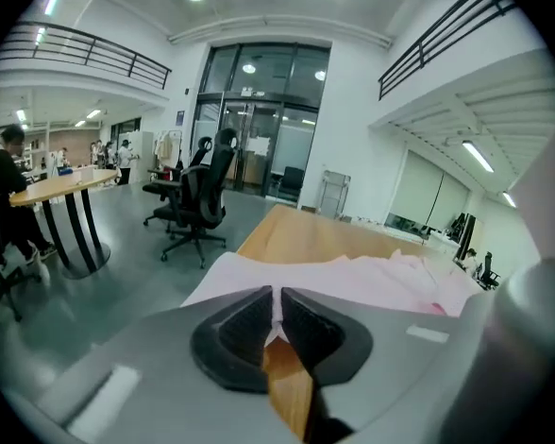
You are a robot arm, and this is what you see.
deeper of the pink shirt near (351, 277) and the office chair near (201, 193): office chair
deeper of the spot at (295, 158) and the spot at (353, 284): spot at (295, 158)
deeper of the spot at (226, 119) and the spot at (376, 252): spot at (226, 119)
distance from camera to the spot at (368, 187) (m): 3.10
the spot at (290, 175) range from camera (m): 3.42
